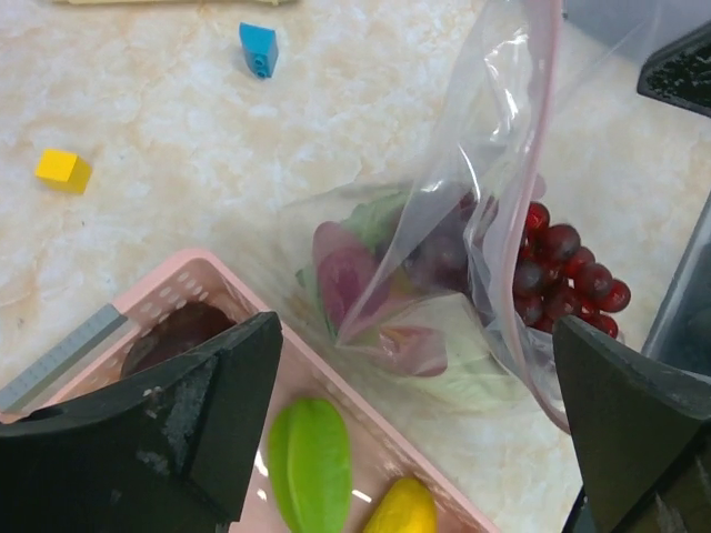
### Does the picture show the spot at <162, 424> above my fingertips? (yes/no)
no

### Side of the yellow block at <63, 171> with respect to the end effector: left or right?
left

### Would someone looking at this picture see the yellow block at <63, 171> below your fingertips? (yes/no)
no

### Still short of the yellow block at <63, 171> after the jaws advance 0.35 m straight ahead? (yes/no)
no

